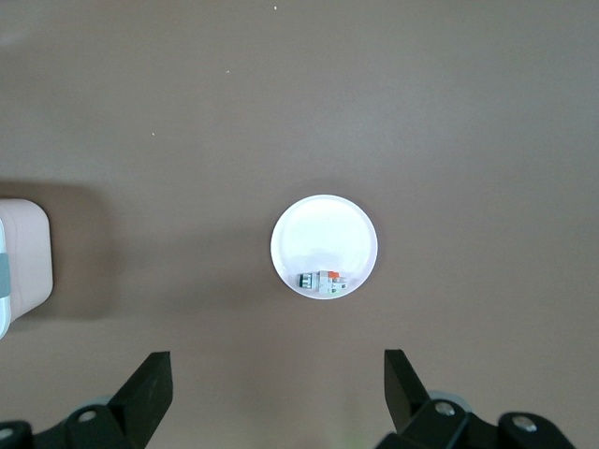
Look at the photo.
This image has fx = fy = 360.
<question>Need depth of the white plate at (325,245) from the camera. A rough figure will do.</question>
<answer>about 64 cm</answer>
<question>How much is the distance from the white plate at (325,245) to the point at (236,14)? A rough figure will do.</question>
<answer>about 42 cm</answer>
<question>Give me the range from the camera to the point at (70,316). A rough figure will do.</question>
<answer>about 68 cm</answer>
<question>When you look at this photo, can you tell me which of the two, the point at (430,410) or the point at (273,23), is positioned farther away from the camera that took it?</question>
<answer>the point at (273,23)</answer>
<question>Looking at this photo, what's the depth of the point at (316,289)? A rough figure will do.</question>
<answer>about 63 cm</answer>
